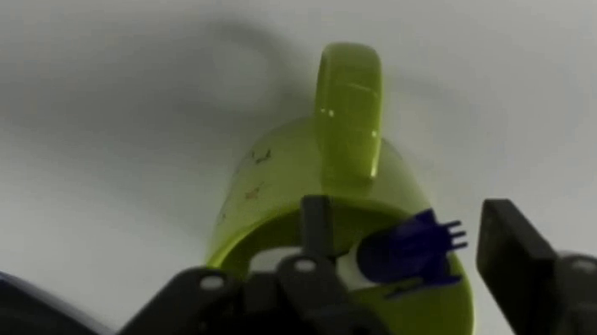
Pixel (333,194) is how far from the camera? No need to be exact.
176 millimeters
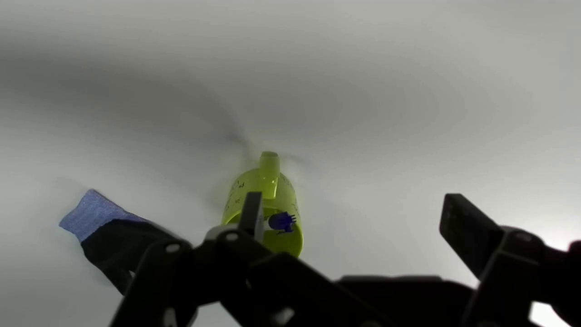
Pixel (169,108) is how far from the camera? No need to be exact.
366 millimeters
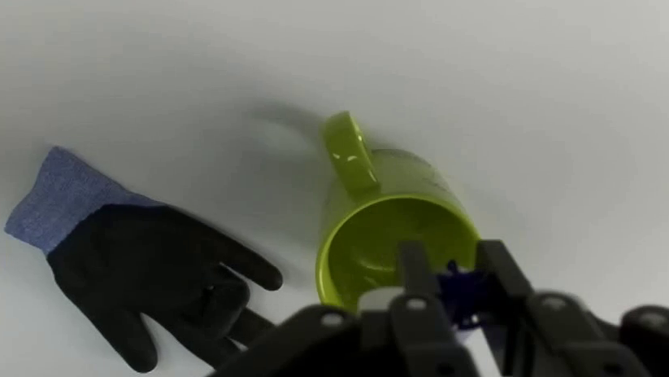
Pixel (34,110) is how far from the camera? No need to be exact.
364 millimeters
